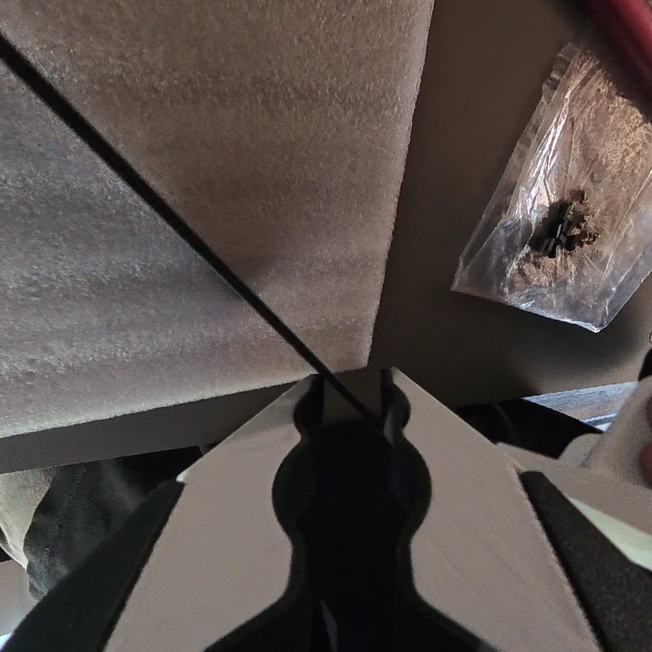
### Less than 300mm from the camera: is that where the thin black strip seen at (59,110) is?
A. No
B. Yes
B.

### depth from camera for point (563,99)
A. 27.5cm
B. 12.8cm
A.

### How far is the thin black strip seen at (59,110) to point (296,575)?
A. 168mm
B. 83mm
A.

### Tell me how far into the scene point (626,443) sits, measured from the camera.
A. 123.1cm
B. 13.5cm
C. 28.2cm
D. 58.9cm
B.

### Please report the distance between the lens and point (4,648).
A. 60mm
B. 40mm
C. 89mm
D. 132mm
A.

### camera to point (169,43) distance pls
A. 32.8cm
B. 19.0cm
B.

